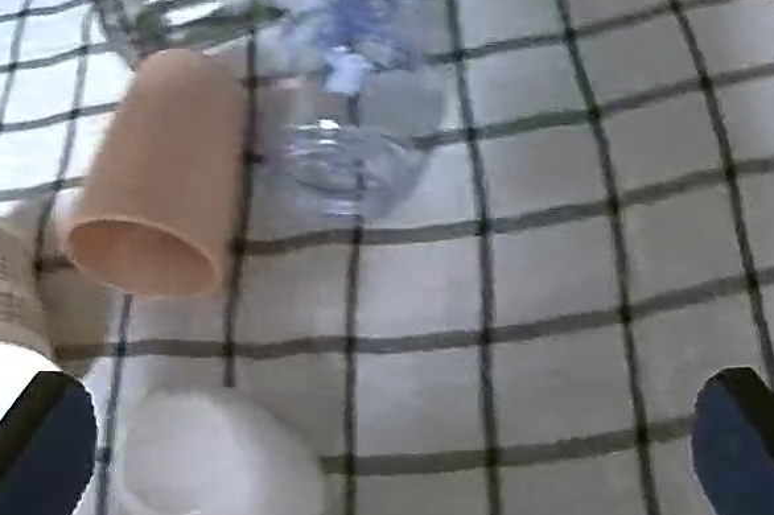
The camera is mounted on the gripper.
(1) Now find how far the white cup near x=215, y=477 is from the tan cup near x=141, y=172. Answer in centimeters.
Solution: Around 14.4 centimetres.
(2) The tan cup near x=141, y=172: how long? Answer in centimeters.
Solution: close to 12.0 centimetres
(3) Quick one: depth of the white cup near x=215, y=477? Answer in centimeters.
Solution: About 25.3 centimetres.
